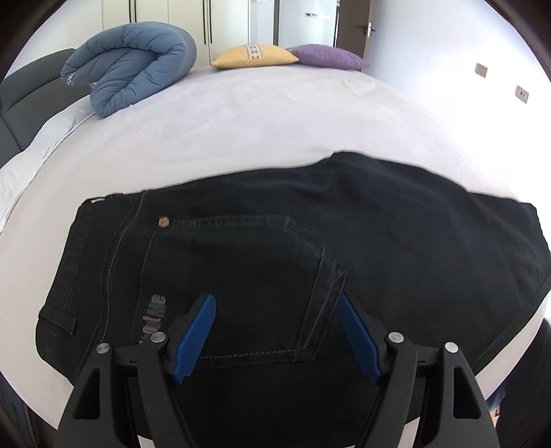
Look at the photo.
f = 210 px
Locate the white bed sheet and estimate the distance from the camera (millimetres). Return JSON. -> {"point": [241, 121], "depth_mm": 284}
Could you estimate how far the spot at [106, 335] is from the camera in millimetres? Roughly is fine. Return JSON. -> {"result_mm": 101}
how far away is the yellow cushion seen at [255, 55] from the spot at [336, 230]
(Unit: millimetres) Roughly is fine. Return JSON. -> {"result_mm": 853}
